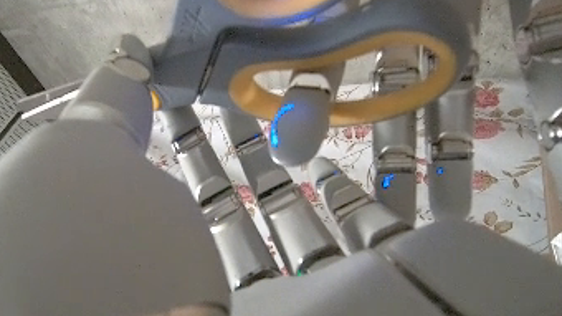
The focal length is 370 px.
[request] I need the actual distance from pixel (x=493, y=179) to pixel (x=28, y=75), not the on-screen one.
[reply] 1.501 m
[request] Which is nearest the camera out of pixel (x=367, y=129) and pixel (x=504, y=191)?
[reply] pixel (x=504, y=191)
[request] Give me the depth of pixel (x=493, y=179).
[reply] 0.665 m
[request] Which object has the greater depth, pixel (x=478, y=161) or pixel (x=28, y=75)?
[reply] pixel (x=28, y=75)
